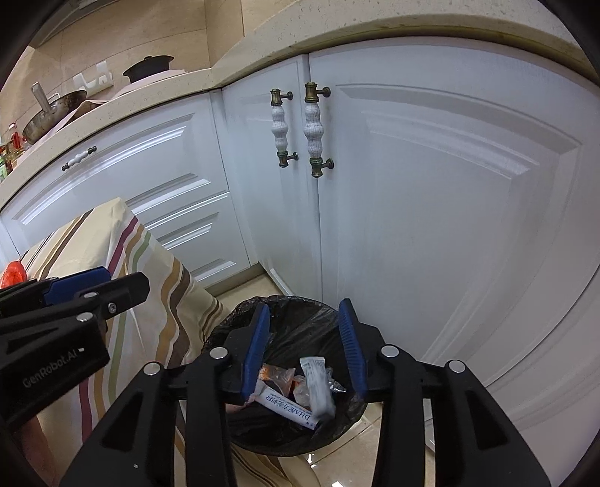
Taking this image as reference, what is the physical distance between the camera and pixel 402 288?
0.258 m

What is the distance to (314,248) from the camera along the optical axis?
1.367 feet

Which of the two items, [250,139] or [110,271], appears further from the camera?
[250,139]

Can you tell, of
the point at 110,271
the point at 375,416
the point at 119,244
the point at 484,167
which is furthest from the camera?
the point at 375,416

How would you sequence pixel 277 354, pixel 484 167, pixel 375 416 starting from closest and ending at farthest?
1. pixel 484 167
2. pixel 277 354
3. pixel 375 416

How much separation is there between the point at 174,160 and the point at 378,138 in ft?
1.794

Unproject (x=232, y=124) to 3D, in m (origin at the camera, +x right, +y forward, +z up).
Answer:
(-0.184, 0.515, 0.332)

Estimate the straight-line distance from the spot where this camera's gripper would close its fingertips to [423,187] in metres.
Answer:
0.150

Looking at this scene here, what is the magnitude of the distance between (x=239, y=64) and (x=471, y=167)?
39.4 centimetres

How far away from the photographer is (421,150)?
164mm

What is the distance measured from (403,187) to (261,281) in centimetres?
79.3

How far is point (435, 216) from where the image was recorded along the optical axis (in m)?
0.181

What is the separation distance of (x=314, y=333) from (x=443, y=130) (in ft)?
1.147

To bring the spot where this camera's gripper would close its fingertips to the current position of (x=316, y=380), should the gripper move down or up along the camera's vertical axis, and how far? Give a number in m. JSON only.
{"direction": "down", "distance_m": 0.169}

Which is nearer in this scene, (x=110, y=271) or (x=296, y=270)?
(x=110, y=271)

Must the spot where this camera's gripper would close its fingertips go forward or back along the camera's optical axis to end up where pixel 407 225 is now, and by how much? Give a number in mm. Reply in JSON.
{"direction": "forward", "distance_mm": 85}

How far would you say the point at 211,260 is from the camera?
2.472 ft

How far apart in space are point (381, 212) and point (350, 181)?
55 mm

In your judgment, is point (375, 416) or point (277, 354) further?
point (375, 416)

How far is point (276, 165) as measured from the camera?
1.303 ft

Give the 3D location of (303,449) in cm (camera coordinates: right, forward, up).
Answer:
(0.0, 21.5, -25.4)

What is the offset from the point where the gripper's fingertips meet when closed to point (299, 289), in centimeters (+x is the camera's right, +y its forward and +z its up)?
(-1.0, 46.1, -6.1)

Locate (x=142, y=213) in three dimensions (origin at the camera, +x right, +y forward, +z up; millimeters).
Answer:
(-456, 533, 109)

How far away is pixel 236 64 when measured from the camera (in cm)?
30.4

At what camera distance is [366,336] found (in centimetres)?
8.9

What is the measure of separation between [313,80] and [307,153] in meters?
0.105

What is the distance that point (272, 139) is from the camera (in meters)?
0.366
